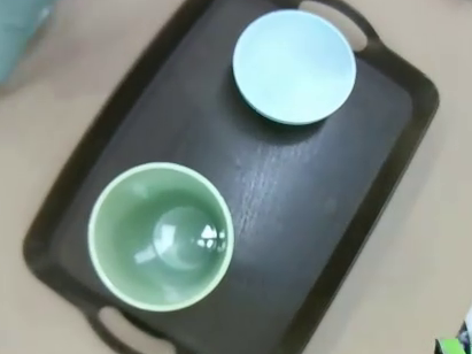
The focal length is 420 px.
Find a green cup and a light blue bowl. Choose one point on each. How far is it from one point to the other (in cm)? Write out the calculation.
Green cup: at (161, 230), depth: about 38.7 cm
Light blue bowl: at (294, 63), depth: about 36.9 cm
Difference across the image: about 20.0 cm
Depth difference = 38.7 - 36.9 = 1.8 cm
Total distance = sqrt(difference across the image^2 + depth difference^2) = sqrt(20.0^2 + 1.8^2) = 20.1 cm
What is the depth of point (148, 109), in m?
0.397
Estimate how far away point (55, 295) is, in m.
0.370
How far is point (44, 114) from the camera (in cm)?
38.2
